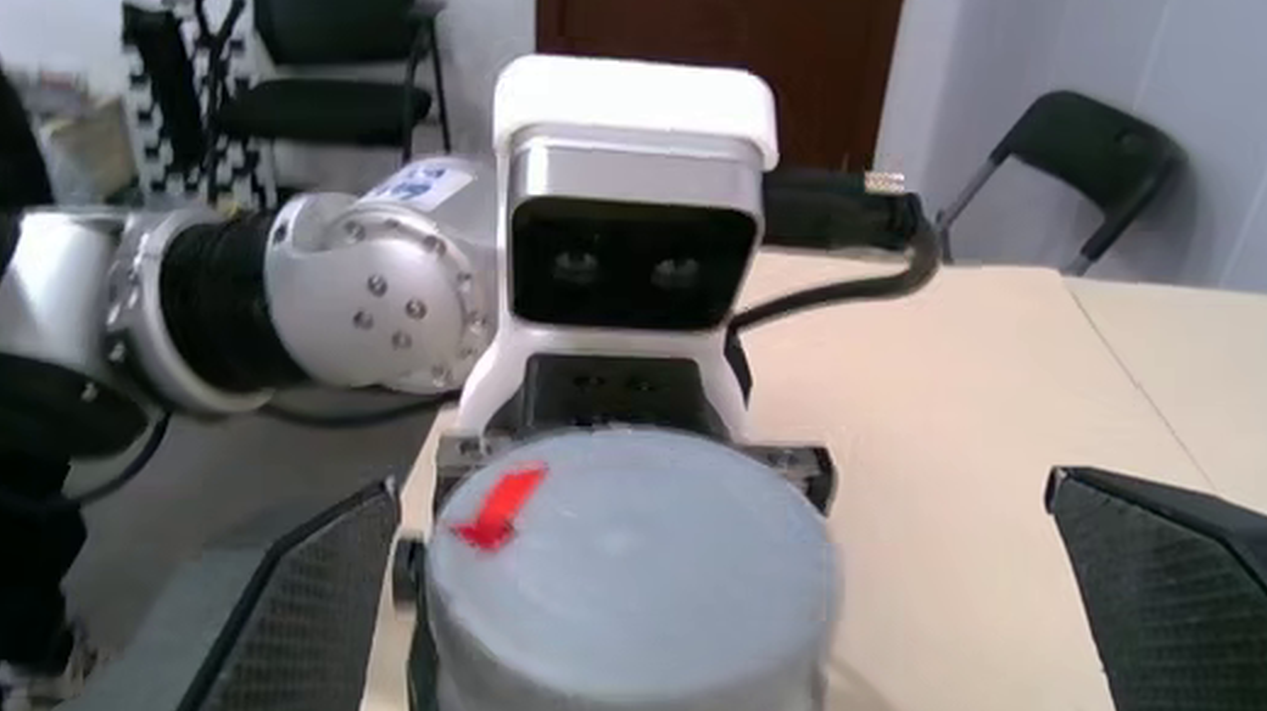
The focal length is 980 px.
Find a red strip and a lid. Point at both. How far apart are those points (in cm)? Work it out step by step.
Red strip: at (510, 493), depth ≈ 10.9 cm
Lid: at (661, 573), depth ≈ 9.9 cm
Gap across the image ≈ 1.8 cm
Depth gap = 10.9 - 9.9 = 1.0 cm
Total distance = sqrt(gap across the image^2 + depth gap^2) = sqrt(1.8^2 + 1.0^2) = 2.1 cm
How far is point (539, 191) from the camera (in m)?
0.150
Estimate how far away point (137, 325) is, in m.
0.283
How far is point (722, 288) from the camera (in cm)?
17.5
